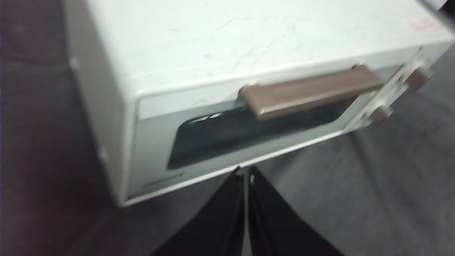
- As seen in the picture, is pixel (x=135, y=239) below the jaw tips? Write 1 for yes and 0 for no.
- 1.
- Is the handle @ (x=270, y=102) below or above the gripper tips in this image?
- In the image, the handle @ (x=270, y=102) is above the gripper tips.
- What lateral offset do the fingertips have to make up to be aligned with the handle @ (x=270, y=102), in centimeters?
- It's 1.7 centimeters right.
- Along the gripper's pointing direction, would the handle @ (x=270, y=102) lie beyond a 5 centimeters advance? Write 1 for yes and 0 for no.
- 1
